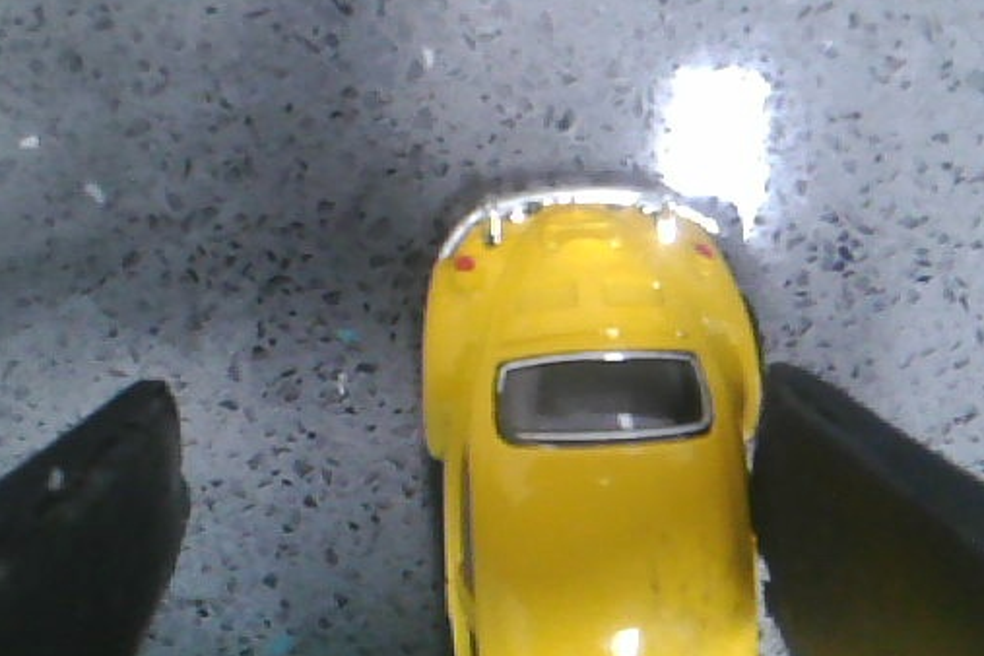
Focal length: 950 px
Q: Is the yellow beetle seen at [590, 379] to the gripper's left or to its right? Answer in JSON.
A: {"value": "right"}
